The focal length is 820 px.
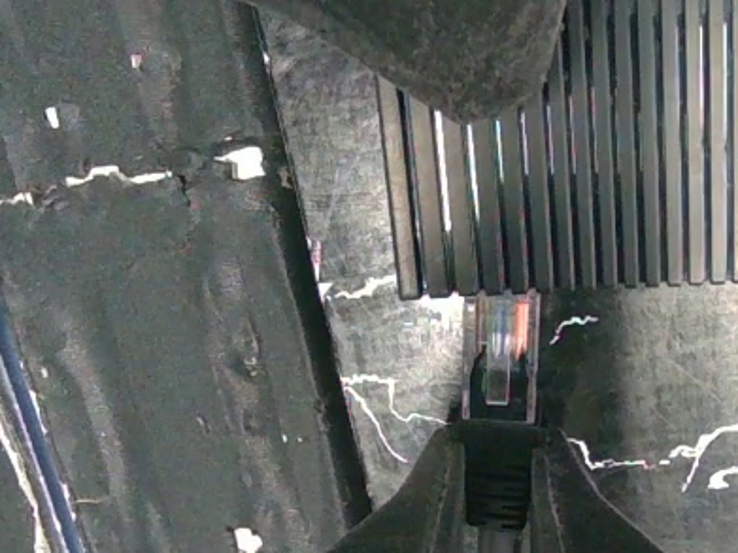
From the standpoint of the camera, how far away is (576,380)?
0.143 metres

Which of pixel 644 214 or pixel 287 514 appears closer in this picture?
pixel 644 214

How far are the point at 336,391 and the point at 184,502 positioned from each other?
4.3 cm

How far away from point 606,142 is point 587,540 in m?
0.052

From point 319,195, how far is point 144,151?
0.035 meters

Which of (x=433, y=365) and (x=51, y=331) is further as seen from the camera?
(x=51, y=331)

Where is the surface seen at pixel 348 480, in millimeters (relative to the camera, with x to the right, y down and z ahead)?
(-4, 41, 164)

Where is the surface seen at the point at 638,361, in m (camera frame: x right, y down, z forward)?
(0.048, 0.015, 0.139)

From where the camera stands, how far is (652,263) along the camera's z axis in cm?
10.9

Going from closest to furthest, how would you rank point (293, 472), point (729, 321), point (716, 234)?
1. point (716, 234)
2. point (729, 321)
3. point (293, 472)

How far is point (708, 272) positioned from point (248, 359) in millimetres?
91

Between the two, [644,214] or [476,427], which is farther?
[476,427]

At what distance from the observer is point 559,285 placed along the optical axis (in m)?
0.116

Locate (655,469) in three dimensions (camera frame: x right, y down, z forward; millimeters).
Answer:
(52, 35, 142)

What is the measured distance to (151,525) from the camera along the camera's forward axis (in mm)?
179

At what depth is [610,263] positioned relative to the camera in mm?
111

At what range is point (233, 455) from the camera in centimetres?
17.0

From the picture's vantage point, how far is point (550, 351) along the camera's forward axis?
143 mm

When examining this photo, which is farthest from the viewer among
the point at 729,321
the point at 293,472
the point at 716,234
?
the point at 293,472

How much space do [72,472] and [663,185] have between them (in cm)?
13.5

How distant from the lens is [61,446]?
180 millimetres

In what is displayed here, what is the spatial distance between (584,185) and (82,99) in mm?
98

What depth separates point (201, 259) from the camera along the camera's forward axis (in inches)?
6.39
